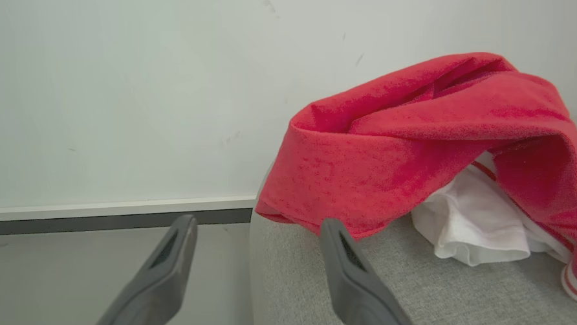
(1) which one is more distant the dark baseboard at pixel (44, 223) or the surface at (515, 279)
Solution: Out of the dark baseboard at pixel (44, 223) and the surface at (515, 279), the one further from the camera is the dark baseboard at pixel (44, 223).
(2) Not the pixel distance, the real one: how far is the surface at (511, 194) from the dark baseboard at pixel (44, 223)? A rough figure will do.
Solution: Measured point to point, the surface at (511, 194) and the dark baseboard at pixel (44, 223) are 30 in apart.
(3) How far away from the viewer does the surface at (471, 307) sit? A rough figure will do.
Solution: By my estimate, the surface at (471, 307) is 6 in from the camera.
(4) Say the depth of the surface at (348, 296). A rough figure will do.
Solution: In this image, the depth of the surface at (348, 296) is roughly 3 in.
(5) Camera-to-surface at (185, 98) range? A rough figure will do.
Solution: Measured from the camera, the surface at (185, 98) is 21 in away.
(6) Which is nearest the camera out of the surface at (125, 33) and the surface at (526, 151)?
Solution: Comparing the surface at (125, 33) and the surface at (526, 151), the smaller distance from the camera belongs to the surface at (526, 151).
